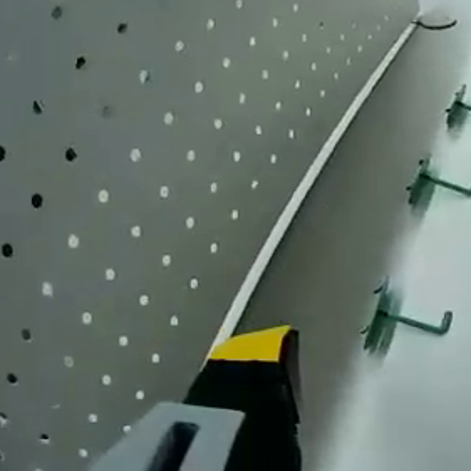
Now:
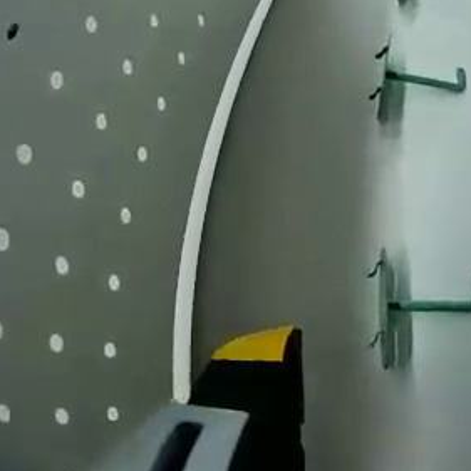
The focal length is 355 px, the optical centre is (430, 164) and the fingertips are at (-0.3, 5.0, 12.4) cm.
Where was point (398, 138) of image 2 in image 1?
[421, 220]
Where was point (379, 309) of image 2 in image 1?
[373, 313]
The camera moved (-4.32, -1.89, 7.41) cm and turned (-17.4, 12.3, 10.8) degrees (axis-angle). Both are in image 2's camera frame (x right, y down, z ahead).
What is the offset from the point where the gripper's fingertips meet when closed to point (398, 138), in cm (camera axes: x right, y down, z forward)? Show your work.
Same point in image 1: (421, 220)
Lens distortion: small
Without the rotation = (421, 220) rotated by (17.4, -12.3, -10.8) degrees = (344, 120)
Parallax in x = 344 - 398 = -54 px
Pixels from centre = 344 - 430 = -86 px
Depth = (focal length · move right - pixels from centre · move ahead) / parallax = (355 · (-4.32) - (-86) · 7.41) / (-54) = (-1533.6 - (-637.26)) / (-54) = -896.34 / (-54) = 16.6 cm
Right of the camera = (x - centre x) · depth / focal length = (398 - 430) · 16.6 / 355 = -1.5 cm
Down from the camera = (y - centre y) · depth / focal length = (138 - 164) · 16.6 / 355 = -1.2 cm
Offset = (right, down, depth) - fingertips = (-1.5, -1.2, 16.6) - (-0.3, 5.0, 12.4) = (-1.2, -6.2, 4.2) cm
Between the fingers? no
